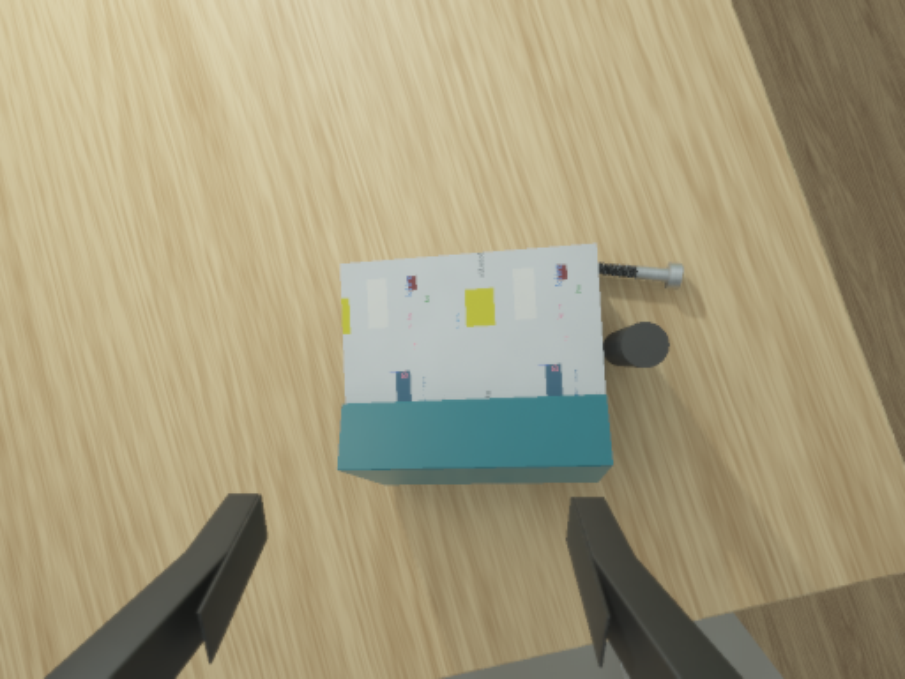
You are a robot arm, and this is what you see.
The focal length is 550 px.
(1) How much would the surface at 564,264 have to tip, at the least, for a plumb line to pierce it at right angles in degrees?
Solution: 0 degrees.
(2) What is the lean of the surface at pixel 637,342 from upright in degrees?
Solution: 90 degrees.
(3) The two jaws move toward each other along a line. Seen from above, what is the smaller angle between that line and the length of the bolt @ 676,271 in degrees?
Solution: 7 degrees.
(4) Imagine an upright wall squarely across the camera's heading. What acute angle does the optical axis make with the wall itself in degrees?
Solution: 10 degrees.
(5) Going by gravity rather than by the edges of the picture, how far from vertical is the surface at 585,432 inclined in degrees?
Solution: 72 degrees.
